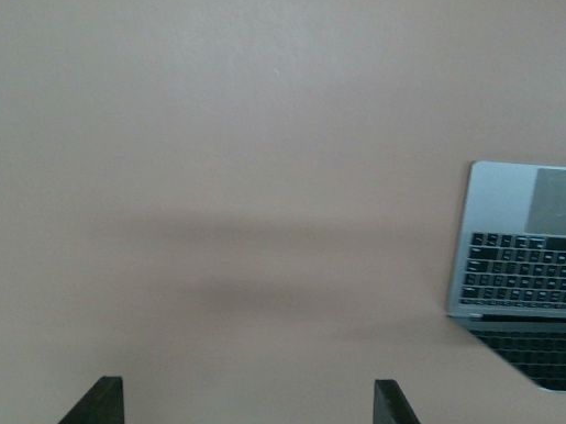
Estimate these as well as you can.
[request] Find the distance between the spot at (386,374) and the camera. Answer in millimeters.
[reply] About 592 mm.
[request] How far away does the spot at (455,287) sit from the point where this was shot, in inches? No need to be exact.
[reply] Estimated at 22 in.
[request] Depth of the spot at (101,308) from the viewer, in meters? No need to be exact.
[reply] 0.55 m, roughly.
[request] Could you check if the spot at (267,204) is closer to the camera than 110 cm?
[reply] Yes.
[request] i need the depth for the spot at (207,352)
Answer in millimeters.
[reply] Depth: 573 mm.
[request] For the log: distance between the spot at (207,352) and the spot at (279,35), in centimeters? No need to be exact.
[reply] 41 cm
